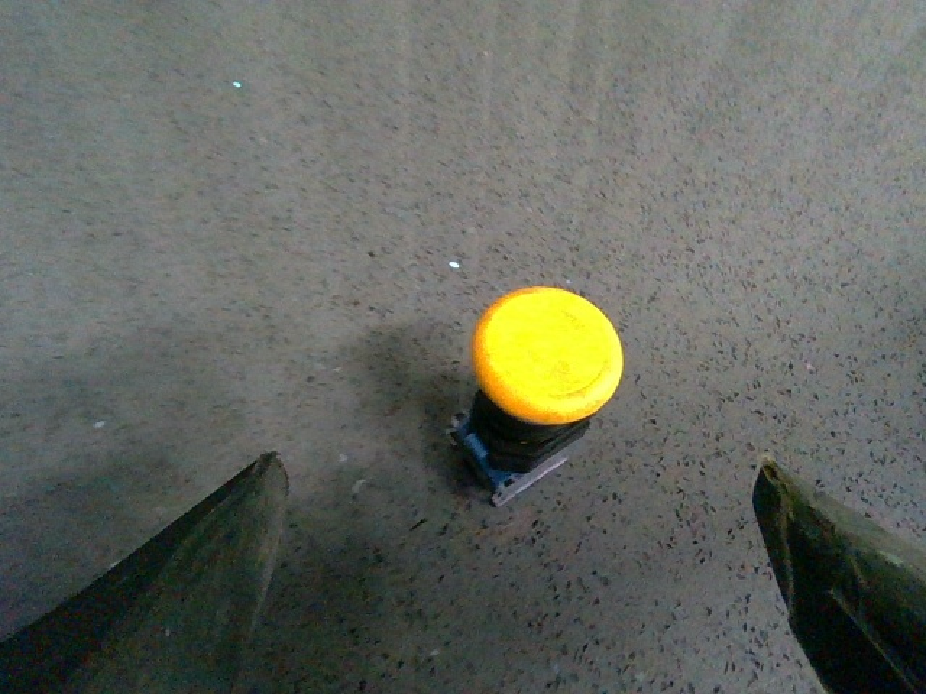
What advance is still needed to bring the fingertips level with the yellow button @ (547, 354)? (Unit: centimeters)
Around 3.8 cm to go.

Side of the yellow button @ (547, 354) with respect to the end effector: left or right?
Right!

